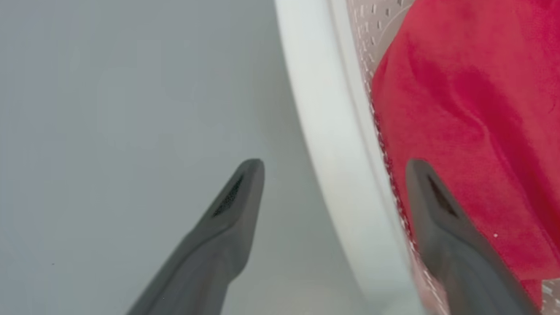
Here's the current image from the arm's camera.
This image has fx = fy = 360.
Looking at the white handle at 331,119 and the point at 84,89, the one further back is the point at 84,89.
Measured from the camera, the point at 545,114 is 0.137m away.
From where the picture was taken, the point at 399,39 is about 0.166m away.
